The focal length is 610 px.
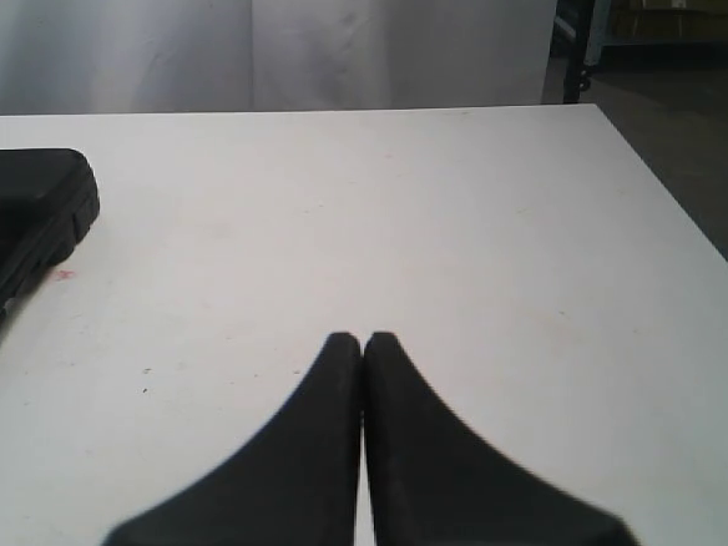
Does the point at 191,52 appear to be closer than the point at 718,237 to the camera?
Yes

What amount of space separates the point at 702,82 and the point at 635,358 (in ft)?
8.10

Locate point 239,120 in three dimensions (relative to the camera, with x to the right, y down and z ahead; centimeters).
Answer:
(-13.2, -16.3, 64.7)

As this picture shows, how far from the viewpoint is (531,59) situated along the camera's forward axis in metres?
0.85

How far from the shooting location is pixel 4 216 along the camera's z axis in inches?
16.32

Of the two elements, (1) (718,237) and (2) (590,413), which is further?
(1) (718,237)

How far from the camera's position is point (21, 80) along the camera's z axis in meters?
0.78

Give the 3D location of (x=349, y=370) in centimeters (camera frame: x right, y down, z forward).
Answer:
(-0.2, 1.6, 10.0)

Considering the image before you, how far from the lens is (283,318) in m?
0.40

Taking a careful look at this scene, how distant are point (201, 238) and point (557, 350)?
27.0 centimetres

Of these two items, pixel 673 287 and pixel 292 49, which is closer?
pixel 673 287

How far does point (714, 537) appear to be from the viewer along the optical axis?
28.5cm

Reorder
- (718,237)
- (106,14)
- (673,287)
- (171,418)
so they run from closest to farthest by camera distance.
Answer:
(171,418)
(673,287)
(106,14)
(718,237)

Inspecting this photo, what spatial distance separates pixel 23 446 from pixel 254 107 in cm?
59.5

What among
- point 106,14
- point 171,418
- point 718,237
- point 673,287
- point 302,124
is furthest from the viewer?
point 718,237

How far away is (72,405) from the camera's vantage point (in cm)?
34.3

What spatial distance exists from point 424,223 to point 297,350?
166 millimetres

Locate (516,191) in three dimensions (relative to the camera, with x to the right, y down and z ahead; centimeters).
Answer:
(13.1, -7.0, 52.7)

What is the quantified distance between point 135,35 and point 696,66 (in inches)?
98.81

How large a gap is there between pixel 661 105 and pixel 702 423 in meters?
2.22

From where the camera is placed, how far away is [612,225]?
19.08 inches

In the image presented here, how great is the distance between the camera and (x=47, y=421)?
335mm

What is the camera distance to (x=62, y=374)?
1.186 ft
